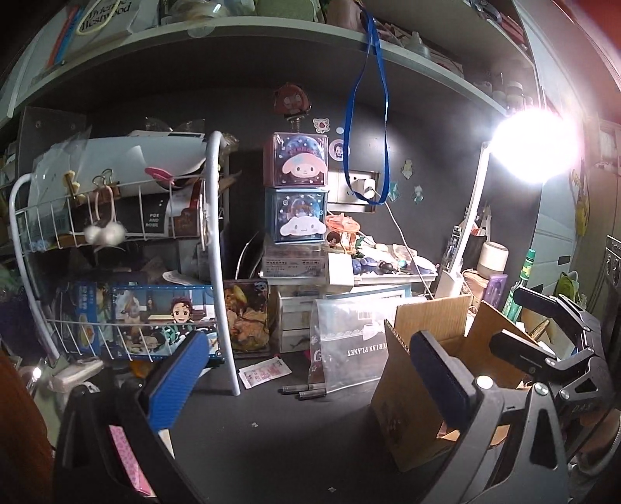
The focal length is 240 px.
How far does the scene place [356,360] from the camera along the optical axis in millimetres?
357

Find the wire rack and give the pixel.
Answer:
(214, 234)

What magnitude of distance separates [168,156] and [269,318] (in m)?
0.304

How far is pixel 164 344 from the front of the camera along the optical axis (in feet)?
0.918

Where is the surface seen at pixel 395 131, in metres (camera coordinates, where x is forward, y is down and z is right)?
(0.484, -0.315, 0.208)

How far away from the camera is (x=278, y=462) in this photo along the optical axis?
0.222 m

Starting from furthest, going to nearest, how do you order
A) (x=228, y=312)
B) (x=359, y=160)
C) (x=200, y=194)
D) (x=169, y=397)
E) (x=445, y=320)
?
(x=359, y=160) → (x=228, y=312) → (x=445, y=320) → (x=200, y=194) → (x=169, y=397)

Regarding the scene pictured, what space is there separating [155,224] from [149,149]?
86mm

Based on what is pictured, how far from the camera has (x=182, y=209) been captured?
0.230 meters

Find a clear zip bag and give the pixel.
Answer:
(349, 341)

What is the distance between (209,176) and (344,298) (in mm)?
271

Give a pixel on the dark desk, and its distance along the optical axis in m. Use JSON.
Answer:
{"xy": [272, 438], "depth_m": 0.257}

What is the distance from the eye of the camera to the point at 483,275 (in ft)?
1.788

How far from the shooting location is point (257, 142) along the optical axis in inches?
17.06

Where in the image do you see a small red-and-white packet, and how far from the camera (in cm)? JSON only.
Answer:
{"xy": [264, 371], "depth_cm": 37.5}

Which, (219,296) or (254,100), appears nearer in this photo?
(219,296)

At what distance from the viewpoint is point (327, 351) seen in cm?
34.7

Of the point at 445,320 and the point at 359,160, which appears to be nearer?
the point at 445,320

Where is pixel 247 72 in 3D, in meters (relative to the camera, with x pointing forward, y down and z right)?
(0.304, -0.327, -0.107)

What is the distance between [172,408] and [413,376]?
214 mm

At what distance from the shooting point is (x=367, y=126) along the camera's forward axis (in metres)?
0.468
